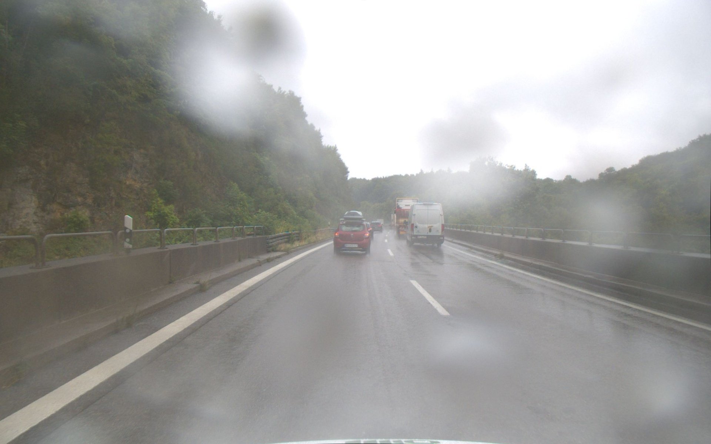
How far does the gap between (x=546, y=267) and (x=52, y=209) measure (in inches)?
781

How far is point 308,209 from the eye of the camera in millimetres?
63112

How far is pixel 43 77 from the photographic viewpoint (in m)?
25.8

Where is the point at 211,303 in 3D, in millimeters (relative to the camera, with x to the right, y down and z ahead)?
(-2730, 1481, 10870)

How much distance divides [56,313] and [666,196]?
82.9 ft

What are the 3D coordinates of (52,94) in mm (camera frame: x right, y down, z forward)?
(-12621, -4838, 24390)

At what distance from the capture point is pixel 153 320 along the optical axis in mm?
9201

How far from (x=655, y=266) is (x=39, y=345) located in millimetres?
12559

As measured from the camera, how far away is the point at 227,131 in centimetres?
5001

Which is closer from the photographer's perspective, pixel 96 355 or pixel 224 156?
pixel 96 355

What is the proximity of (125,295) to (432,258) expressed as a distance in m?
25.3

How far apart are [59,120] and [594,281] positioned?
23.1m

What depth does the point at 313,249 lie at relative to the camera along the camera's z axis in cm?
3149

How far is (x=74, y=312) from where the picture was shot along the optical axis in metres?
8.12

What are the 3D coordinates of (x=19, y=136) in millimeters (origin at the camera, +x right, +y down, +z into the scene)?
(-13123, -2992, 22972)

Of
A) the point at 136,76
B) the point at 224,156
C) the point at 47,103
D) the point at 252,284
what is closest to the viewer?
the point at 252,284

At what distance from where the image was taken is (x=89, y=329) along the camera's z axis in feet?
24.7

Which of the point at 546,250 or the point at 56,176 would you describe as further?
the point at 56,176

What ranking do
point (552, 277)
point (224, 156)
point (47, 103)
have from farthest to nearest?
1. point (224, 156)
2. point (47, 103)
3. point (552, 277)

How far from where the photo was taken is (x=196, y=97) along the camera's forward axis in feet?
138

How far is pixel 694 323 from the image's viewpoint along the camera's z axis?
30.2 ft

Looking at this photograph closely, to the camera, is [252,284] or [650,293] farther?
[252,284]

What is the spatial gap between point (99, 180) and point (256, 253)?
9794 mm
